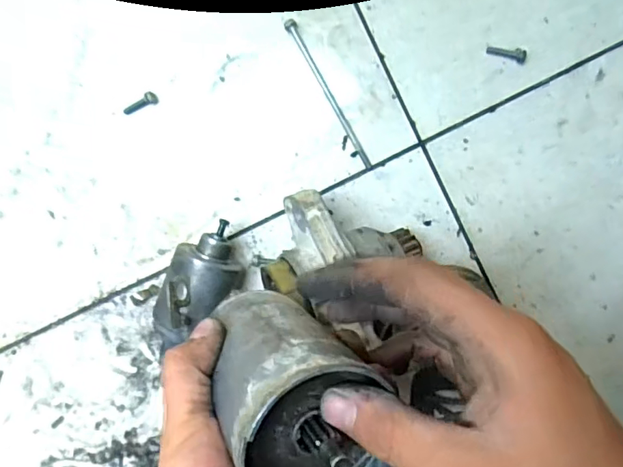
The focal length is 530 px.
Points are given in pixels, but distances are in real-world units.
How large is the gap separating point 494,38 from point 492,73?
25 mm

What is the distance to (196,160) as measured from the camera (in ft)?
1.389

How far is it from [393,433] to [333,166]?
0.261 meters

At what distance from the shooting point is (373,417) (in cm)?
18.6

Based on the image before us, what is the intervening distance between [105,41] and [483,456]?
1.318 feet

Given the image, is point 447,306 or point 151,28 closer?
point 447,306

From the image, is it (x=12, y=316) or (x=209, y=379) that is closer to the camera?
(x=209, y=379)

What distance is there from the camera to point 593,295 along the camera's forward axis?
1.315 feet

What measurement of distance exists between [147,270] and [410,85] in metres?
0.254

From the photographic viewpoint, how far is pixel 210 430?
0.211 meters

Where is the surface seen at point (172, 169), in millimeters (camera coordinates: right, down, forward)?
(-112, -52, 427)

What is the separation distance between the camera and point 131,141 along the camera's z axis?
1.399ft

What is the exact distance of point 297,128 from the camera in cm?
41.1

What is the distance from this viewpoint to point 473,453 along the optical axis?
172mm

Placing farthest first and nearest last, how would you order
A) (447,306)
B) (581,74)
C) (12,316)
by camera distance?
1. (12,316)
2. (581,74)
3. (447,306)

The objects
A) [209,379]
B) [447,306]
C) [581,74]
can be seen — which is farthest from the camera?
[581,74]

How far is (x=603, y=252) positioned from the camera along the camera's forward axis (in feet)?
1.297

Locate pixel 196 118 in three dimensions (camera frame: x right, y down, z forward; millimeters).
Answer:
(-91, -91, 421)

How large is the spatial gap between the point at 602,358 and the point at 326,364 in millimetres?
309

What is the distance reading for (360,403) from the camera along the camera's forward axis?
7.56 inches

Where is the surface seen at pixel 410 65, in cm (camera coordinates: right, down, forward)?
(7.4, -12.6, 39.6)

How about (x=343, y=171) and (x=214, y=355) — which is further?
(x=343, y=171)

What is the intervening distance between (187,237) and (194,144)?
0.075 m
